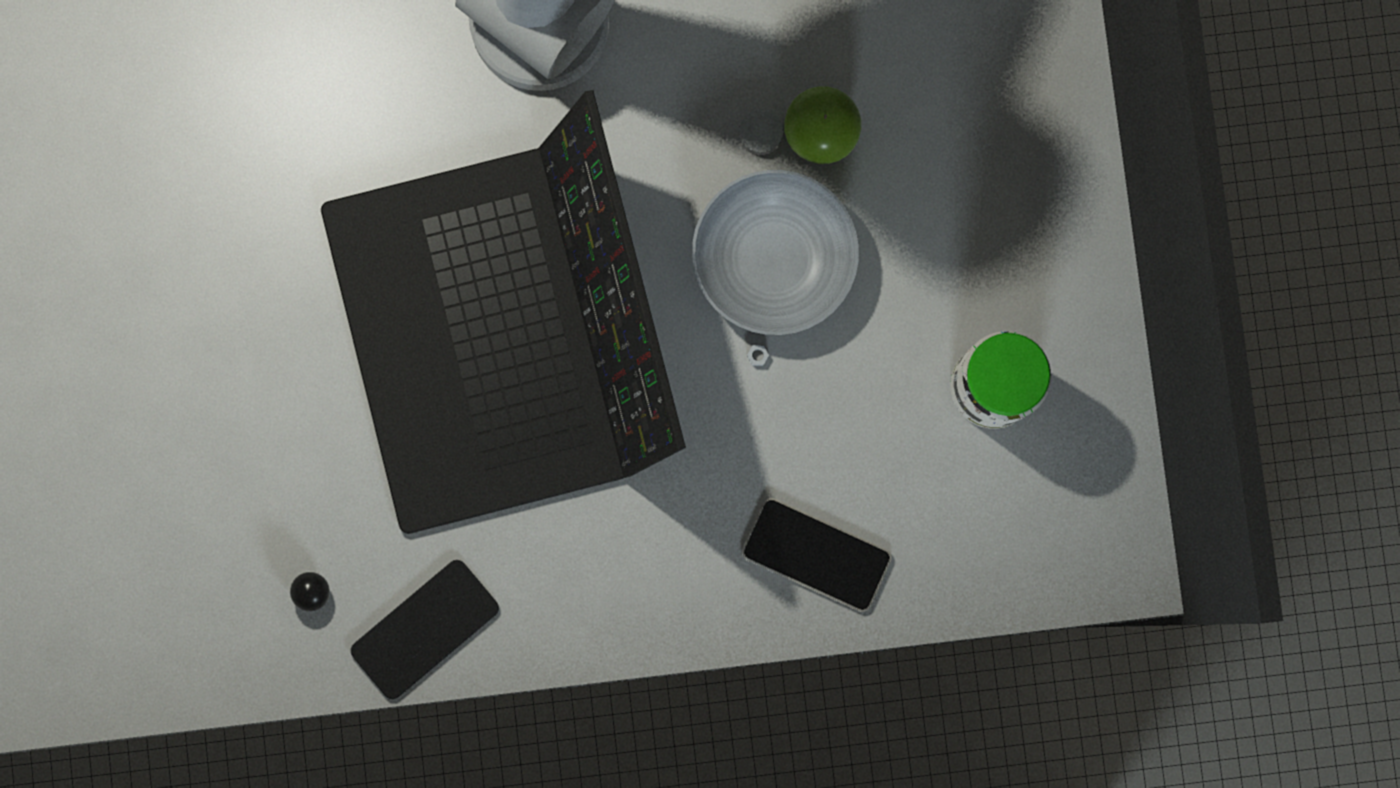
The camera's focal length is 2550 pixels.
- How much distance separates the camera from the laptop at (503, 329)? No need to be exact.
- About 2.6 m
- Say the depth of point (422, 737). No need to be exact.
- About 3.5 m
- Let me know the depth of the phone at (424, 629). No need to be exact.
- About 2.6 m
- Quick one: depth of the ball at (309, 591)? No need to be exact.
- About 2.5 m
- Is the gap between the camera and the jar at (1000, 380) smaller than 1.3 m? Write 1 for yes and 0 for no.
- 0
